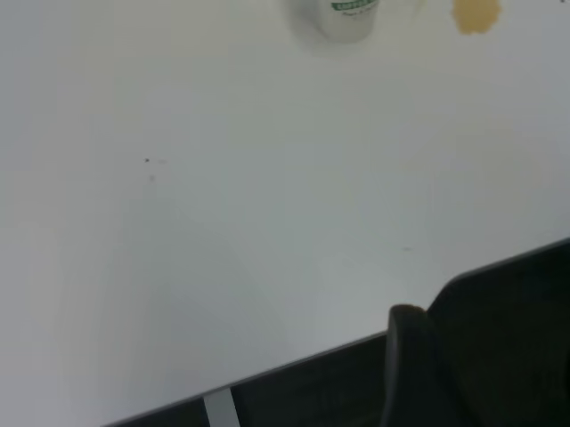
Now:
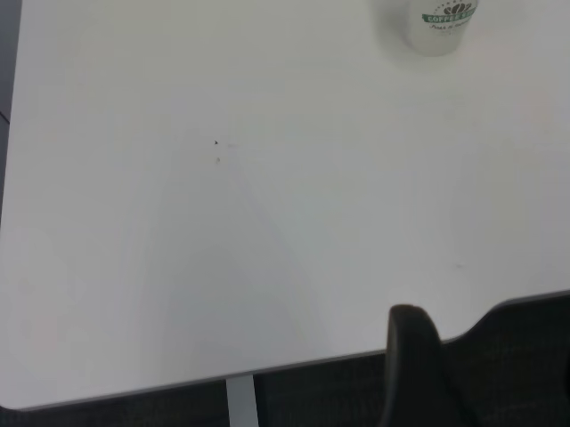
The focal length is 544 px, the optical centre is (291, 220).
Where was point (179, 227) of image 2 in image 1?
[118, 255]
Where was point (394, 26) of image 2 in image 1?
[306, 17]
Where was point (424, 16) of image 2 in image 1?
[333, 4]
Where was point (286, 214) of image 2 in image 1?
[228, 224]
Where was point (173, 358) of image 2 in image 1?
[133, 392]
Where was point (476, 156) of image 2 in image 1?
[406, 136]
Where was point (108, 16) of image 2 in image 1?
[8, 46]
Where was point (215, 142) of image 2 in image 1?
[145, 160]
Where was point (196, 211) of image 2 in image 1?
[134, 235]
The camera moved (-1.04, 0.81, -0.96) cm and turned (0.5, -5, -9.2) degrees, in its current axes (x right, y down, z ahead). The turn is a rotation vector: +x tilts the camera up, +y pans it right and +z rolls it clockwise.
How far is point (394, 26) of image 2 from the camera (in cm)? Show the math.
Match in image 1: (306, 17)
Lens distortion: small
Without the rotation = (306, 17) rotated by (-0.5, 5, 9.2) degrees = (386, 29)
Disparity in x = 386 − 394 = -8 px, too small to triangulate
Estimated depth ≈ 62.1 cm
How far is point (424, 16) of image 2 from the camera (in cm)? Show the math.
Match in image 1: (333, 4)
Lens distortion: small
Without the rotation = (333, 4) rotated by (-0.5, 5, 9.2) degrees = (415, 20)
Disparity in x = 415 − 424 = -9 px, too small to triangulate
Estimated depth ≈ 56.0 cm
